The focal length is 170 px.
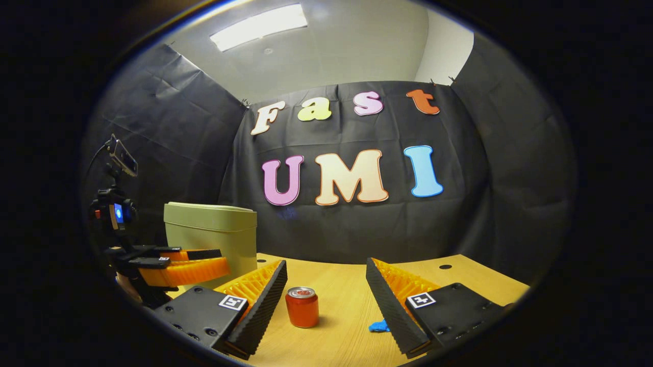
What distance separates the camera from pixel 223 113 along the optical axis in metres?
1.026

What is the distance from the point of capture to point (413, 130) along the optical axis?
0.785 m

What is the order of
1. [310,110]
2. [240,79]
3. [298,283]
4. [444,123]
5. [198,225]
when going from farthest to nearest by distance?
[240,79]
[310,110]
[444,123]
[298,283]
[198,225]

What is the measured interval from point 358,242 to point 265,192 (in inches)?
25.39

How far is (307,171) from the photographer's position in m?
0.919

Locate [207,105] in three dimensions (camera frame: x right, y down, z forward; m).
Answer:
(-0.965, -0.770, 0.873)

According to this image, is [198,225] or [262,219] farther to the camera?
[262,219]

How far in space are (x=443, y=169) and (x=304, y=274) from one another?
2.916 feet

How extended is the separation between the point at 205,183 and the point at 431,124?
4.921ft

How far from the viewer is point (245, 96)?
1.879 meters

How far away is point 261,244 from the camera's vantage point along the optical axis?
921 millimetres

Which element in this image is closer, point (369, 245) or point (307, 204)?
point (369, 245)

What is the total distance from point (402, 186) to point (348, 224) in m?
0.347

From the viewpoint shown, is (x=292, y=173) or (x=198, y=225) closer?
(x=198, y=225)

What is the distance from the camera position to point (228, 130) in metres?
1.082

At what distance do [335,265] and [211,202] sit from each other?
882 millimetres

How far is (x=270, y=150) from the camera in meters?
1.048

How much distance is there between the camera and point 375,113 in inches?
35.27

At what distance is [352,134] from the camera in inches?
35.38

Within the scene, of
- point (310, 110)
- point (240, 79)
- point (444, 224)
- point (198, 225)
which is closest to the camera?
point (198, 225)

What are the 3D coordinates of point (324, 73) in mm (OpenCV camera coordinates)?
(-7, -1477, 1396)

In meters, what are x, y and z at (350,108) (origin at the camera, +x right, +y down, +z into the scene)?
(0.171, -0.610, 0.962)

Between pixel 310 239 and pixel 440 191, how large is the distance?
0.736m
